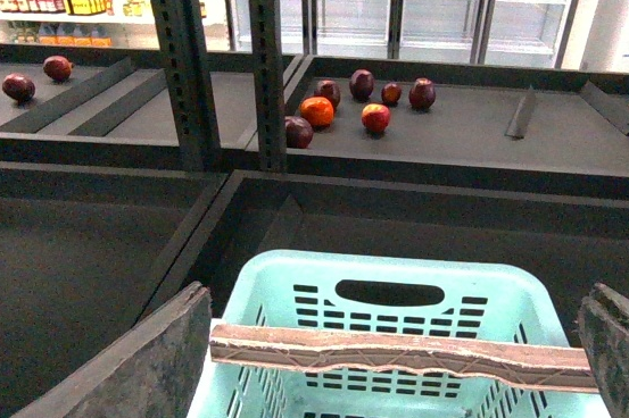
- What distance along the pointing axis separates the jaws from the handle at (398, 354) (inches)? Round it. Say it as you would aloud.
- Three inches
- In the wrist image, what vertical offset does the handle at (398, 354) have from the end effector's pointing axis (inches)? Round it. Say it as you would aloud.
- Four inches down
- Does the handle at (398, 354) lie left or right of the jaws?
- Right
